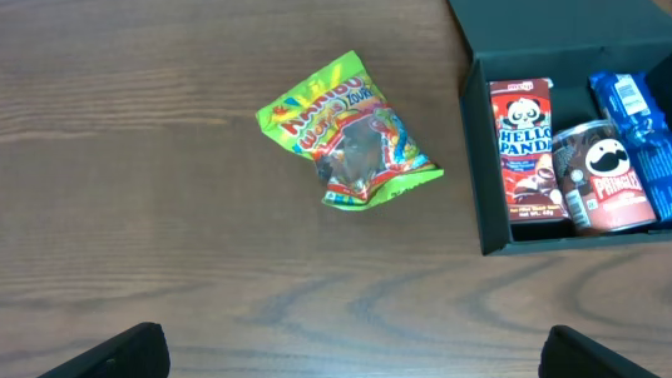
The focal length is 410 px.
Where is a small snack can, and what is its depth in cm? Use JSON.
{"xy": [611, 208], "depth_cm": 35.2}
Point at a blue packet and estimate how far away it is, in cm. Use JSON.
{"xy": [627, 103], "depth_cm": 39.8}
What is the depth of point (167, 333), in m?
0.419
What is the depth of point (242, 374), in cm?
40.5
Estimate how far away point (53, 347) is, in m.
0.424
